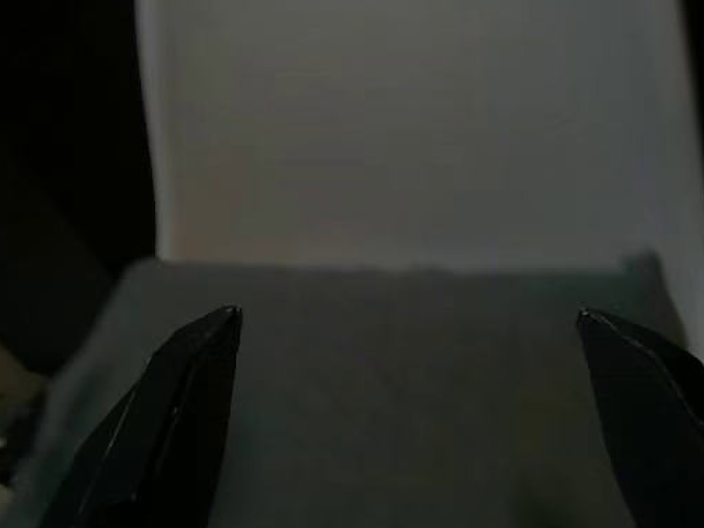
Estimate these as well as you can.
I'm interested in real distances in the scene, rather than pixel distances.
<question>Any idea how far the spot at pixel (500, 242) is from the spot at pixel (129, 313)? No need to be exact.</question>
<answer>0.29 m</answer>
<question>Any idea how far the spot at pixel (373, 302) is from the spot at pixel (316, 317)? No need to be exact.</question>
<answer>0.04 m</answer>
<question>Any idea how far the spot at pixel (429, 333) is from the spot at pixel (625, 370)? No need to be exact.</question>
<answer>0.27 m</answer>
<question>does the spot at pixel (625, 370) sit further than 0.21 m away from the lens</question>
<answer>no</answer>
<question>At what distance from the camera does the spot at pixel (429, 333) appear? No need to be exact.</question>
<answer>0.37 m</answer>
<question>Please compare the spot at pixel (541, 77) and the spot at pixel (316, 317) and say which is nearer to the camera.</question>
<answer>the spot at pixel (541, 77)</answer>
